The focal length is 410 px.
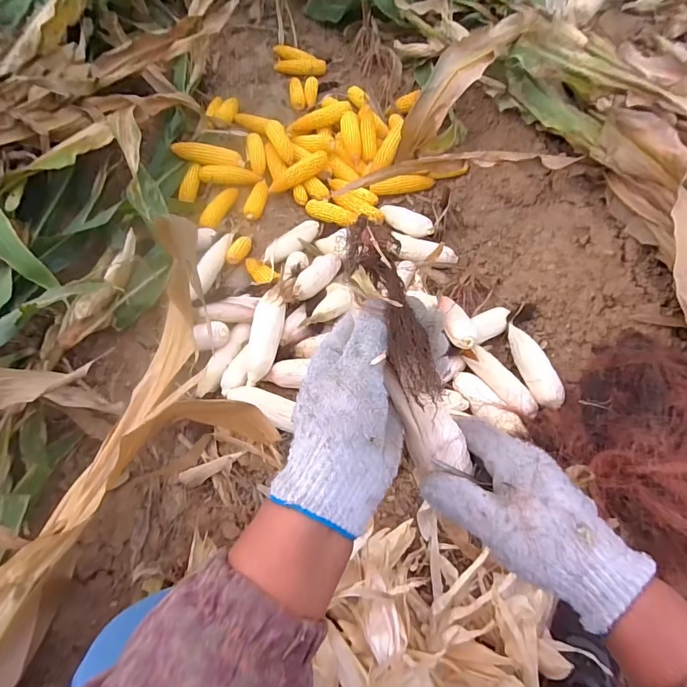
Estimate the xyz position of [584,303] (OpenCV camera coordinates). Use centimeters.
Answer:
(52.3, -8.6, 89.2)

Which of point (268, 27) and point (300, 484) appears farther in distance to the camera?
point (268, 27)

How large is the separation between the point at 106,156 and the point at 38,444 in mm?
789

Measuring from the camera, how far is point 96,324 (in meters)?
0.906

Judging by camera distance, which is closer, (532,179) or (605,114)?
(605,114)

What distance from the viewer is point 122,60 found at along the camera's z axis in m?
1.050

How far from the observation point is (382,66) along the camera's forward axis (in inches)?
62.24

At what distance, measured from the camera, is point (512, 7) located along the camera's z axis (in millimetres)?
1255

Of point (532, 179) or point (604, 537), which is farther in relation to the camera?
point (532, 179)

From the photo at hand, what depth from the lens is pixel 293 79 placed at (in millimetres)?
1560

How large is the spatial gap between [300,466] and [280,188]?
1080mm

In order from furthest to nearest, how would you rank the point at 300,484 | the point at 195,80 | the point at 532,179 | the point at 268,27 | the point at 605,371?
the point at 268,27
the point at 195,80
the point at 532,179
the point at 605,371
the point at 300,484

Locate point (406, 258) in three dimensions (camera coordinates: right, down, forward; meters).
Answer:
(0.155, -0.209, 1.018)

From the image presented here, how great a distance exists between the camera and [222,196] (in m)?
1.211

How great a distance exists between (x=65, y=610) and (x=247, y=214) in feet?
3.095

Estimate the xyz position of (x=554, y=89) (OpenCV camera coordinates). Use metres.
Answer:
(0.542, -0.652, 1.056)

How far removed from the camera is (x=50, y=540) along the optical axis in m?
0.456

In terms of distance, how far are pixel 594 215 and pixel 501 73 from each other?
0.523 m

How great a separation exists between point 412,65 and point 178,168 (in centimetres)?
87.8

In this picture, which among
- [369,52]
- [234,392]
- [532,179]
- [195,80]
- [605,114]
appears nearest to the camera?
[234,392]

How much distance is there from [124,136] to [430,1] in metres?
1.174

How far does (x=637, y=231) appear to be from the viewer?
2.926 feet

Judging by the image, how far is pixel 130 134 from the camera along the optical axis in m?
1.032
